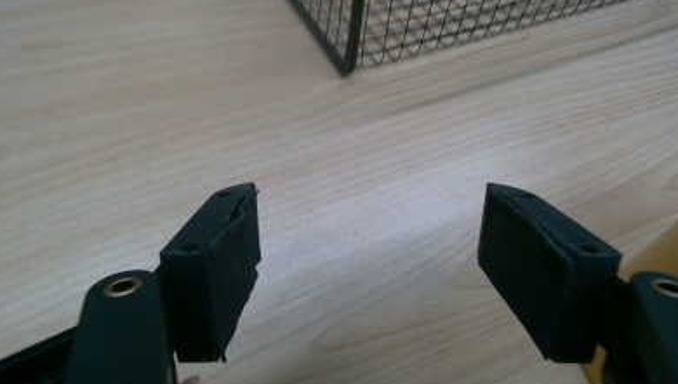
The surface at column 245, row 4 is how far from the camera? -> about 259 mm
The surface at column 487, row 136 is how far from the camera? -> about 202 mm
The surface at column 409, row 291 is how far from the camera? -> about 151 mm
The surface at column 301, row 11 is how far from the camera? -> about 252 mm
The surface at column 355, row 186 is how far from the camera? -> about 178 mm
